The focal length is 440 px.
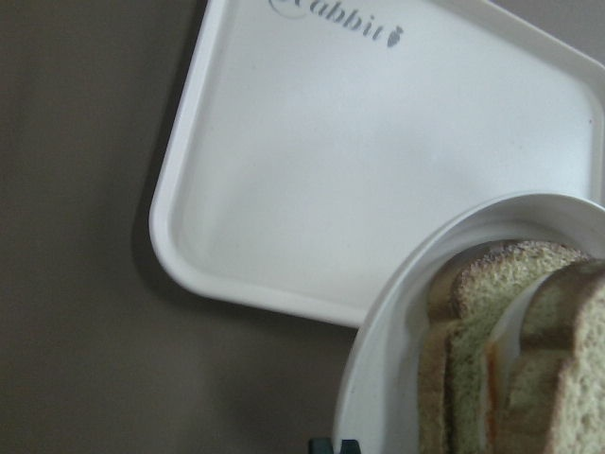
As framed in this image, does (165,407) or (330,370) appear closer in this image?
(165,407)

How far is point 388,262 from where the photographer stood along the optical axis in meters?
0.258

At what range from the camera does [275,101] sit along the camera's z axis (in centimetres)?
24.5

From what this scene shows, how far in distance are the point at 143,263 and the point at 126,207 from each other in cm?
2.8

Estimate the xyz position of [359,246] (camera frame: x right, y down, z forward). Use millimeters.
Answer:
(33, 10, 253)

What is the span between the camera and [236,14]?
0.798 feet

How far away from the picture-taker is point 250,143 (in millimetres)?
237

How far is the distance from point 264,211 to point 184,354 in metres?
0.082

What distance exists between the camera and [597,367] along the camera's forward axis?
13.7 cm

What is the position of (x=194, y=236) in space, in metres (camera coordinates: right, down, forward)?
(-0.055, 0.004, 0.221)

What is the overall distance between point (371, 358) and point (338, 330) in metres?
0.072

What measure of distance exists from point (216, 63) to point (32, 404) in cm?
18.5

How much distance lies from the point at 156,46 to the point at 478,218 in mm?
179

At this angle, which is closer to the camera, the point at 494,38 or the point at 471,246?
the point at 471,246

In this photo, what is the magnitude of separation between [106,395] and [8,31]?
174 millimetres

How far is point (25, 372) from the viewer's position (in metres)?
0.189

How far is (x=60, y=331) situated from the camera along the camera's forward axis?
195mm

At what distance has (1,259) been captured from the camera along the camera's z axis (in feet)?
0.625

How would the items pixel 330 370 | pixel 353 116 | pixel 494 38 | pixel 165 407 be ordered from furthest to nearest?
pixel 494 38 > pixel 353 116 > pixel 330 370 > pixel 165 407

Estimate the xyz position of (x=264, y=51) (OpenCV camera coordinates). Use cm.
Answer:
(-2.2, -10.0, 24.7)

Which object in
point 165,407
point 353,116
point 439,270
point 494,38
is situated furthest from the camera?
point 494,38

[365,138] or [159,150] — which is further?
[365,138]

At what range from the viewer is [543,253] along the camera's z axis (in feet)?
0.607
